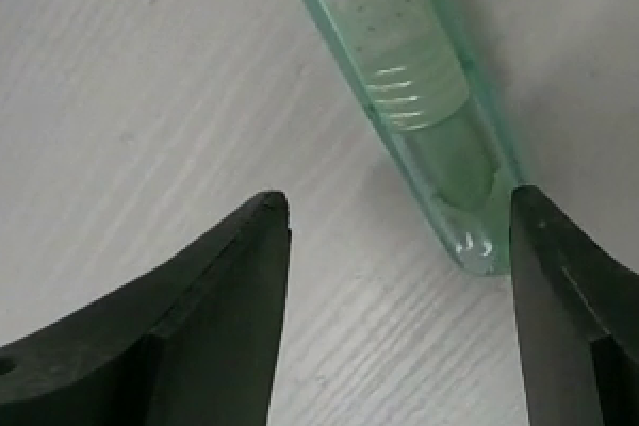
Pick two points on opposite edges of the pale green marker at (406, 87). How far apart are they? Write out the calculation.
Actual span ≈ 2.4 cm
Edges: (365, 111), (473, 51)
Apparent span = √((473 - 365)² + (111 - 51)²) = 124 px
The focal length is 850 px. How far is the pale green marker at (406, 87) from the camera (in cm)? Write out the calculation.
Distance = focal length × actual span / apparent span = 850 × 2.4 / 124 = 16.5 cm
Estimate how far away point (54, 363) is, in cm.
7.7
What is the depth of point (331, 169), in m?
0.180
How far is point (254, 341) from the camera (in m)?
0.121
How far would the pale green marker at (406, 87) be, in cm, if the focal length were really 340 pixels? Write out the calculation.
Distance = focal length × actual span / apparent span = 340 × 2.4 / 124 = 6.6 cm
